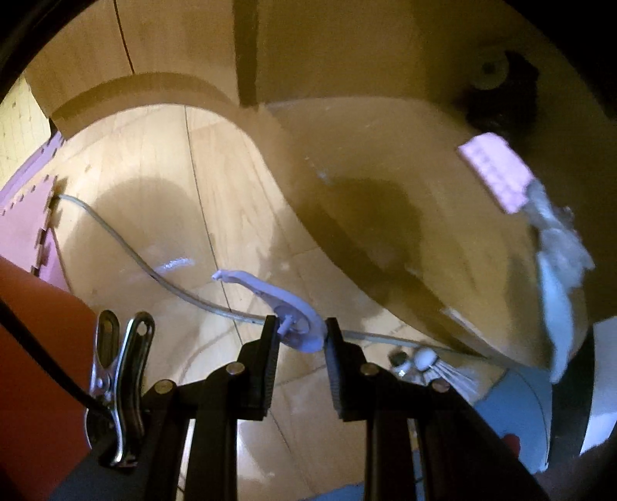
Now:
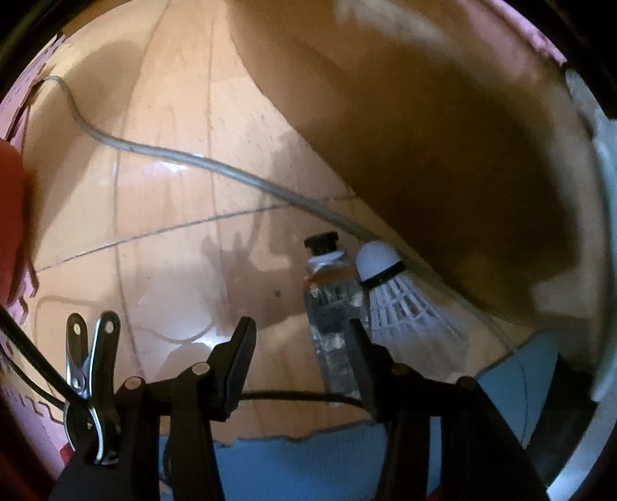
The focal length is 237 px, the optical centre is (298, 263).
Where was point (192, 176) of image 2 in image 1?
hidden
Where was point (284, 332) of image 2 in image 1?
hidden
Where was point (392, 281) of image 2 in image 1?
[435, 366]
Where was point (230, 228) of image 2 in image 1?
hidden
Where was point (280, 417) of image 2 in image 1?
hidden
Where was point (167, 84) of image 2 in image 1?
[255, 256]
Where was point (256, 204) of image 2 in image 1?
hidden
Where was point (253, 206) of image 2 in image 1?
hidden
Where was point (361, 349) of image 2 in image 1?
on the gripper
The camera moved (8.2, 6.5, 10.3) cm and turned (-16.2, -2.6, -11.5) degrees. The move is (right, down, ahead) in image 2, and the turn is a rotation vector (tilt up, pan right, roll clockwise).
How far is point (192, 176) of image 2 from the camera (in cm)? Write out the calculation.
Same point in image 1: hidden, so can't triangulate
Estimated depth ≈ 13.1 cm
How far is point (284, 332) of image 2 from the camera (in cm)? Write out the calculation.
Same point in image 1: hidden, so can't triangulate
Estimated depth ≈ 13.3 cm
